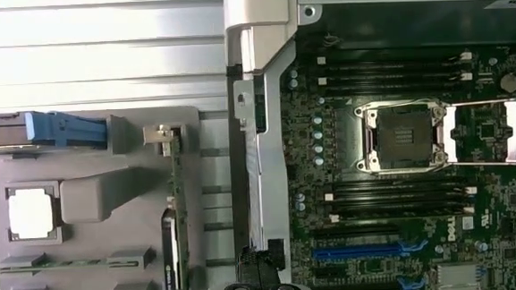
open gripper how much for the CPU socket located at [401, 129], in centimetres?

Close to 8 cm.

